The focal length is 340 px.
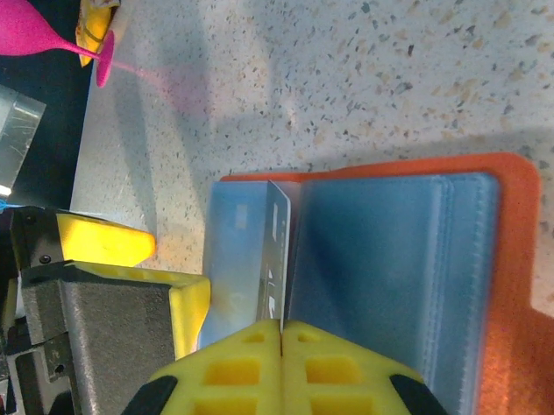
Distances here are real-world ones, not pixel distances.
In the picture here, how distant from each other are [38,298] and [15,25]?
0.417 metres

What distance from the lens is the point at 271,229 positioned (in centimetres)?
13.1

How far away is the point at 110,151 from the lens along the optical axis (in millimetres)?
384

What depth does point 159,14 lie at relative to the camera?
12.12 inches

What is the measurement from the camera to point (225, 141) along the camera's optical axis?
7.46 inches

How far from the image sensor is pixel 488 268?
81 mm

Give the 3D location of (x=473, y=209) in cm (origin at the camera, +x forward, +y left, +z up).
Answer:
(8.4, -4.8, -0.1)

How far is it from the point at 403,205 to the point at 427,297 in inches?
1.02

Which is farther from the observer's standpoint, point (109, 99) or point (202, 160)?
point (109, 99)

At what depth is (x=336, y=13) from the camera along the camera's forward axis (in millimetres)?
136

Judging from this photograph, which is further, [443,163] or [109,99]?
[109,99]

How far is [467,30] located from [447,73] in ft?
0.039

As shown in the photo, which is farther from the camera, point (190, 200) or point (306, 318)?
point (190, 200)

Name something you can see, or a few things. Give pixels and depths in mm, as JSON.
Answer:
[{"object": "dark credit card", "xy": [278, 252], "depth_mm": 118}]

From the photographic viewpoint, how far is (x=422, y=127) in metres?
0.102

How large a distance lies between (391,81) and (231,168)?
0.094m

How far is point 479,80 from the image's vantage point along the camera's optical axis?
9.1cm

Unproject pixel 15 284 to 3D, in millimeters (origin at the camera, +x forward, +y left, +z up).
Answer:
(161, 124, -36)
